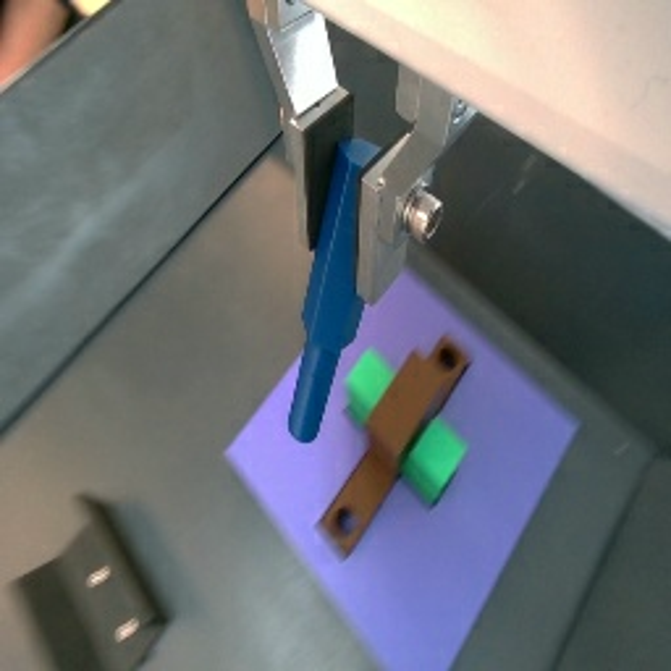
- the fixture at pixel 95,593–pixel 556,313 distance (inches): 20.0
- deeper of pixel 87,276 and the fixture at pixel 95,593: pixel 87,276
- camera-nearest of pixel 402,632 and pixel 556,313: pixel 402,632
